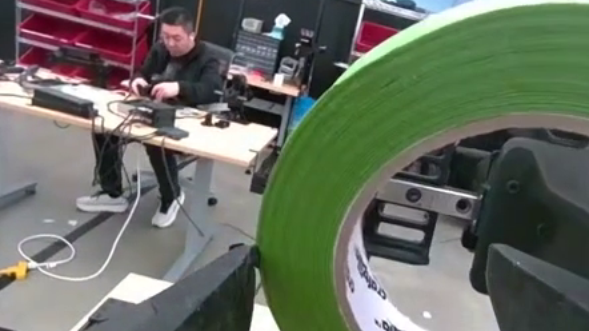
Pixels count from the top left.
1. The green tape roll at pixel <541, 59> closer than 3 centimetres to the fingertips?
nope
